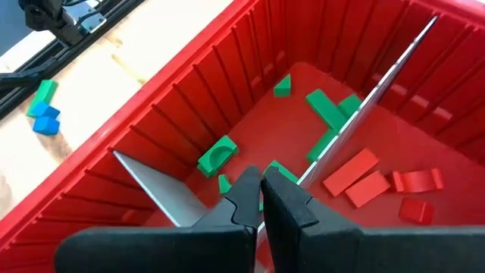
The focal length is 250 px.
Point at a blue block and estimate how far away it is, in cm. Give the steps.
Location: (46, 124)
Endpoints: (43, 134), (49, 117)
Size in the image = √((49 - 43)² + (134 - 117)²) = 18 px
True size ≈ 3.7 cm
Distance from the camera = focal length · true size / size in the image = 250 · 3.7 / 18 = 51.4 cm
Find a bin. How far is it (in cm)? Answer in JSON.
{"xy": [332, 42], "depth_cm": 38.1}
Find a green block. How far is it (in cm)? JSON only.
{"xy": [44, 94], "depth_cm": 54.6}
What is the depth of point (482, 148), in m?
0.333
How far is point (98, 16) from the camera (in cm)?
59.8
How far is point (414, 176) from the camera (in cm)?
35.1
